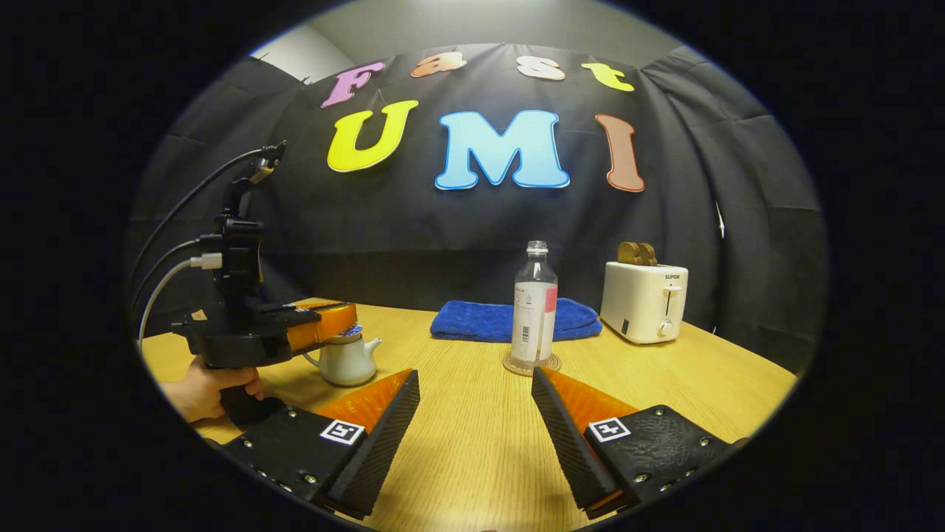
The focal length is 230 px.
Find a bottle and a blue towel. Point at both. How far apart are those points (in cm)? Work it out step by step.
Bottle: pixel (536, 279), depth ≈ 30.0 cm
Blue towel: pixel (477, 322), depth ≈ 46.8 cm
Offset in the image plane ≈ 13.0 cm
Depth offset = 46.8 - 30.0 = 16.8 cm
Straight-line distance = sqrt(offset in the image plane^2 + depth offset^2) = sqrt(13.0^2 + 16.8^2) = 21.2 cm
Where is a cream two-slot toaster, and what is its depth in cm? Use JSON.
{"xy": [644, 289], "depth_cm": 33.4}
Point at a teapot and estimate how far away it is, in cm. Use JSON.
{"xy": [345, 364], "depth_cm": 23.6}
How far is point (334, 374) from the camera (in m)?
0.229
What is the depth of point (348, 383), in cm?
23.5
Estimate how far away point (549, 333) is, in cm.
30.8
